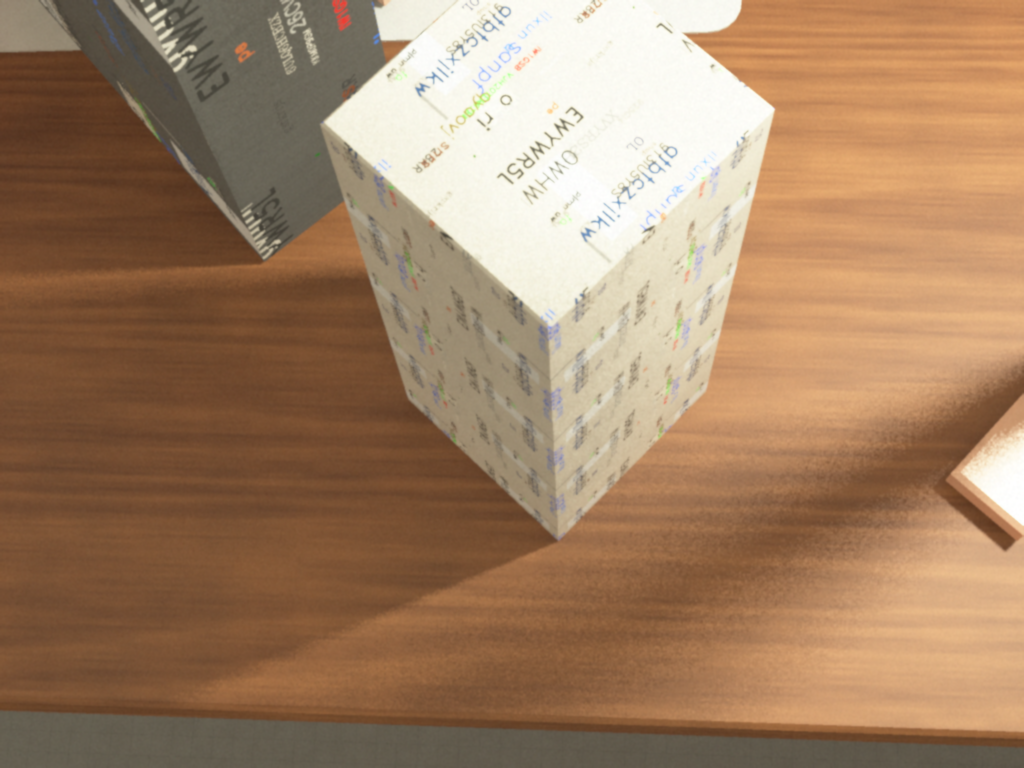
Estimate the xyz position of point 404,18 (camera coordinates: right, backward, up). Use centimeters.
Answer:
(-4.0, -60.6, 13.6)

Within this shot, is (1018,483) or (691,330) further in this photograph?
(1018,483)

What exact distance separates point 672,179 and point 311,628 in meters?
0.241

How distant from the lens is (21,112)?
601mm

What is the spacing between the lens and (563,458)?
1.493ft

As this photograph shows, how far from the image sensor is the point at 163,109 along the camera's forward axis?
523mm

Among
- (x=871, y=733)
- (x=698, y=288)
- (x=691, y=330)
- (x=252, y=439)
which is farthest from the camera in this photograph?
(x=252, y=439)

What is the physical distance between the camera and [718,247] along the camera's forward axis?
418 mm

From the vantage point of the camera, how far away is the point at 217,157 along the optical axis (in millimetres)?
499

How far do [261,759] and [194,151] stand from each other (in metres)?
0.903

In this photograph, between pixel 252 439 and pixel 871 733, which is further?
pixel 252 439

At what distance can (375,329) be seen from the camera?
0.569 meters

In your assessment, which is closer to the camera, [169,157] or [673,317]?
[673,317]

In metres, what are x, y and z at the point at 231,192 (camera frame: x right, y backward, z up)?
(-0.090, -0.522, 0.061)

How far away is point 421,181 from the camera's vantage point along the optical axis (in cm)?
36.0

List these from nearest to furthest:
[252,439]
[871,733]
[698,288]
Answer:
[698,288], [871,733], [252,439]

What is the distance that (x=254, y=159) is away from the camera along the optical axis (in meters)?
0.515

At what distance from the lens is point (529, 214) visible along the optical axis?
14.05 inches

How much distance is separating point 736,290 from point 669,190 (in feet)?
0.709

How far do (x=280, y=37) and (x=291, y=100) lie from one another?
3.4 centimetres

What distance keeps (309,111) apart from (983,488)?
0.248 m

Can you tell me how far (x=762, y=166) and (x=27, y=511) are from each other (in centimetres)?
28.3

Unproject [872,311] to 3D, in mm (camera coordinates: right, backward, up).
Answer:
(125, -564, 25)
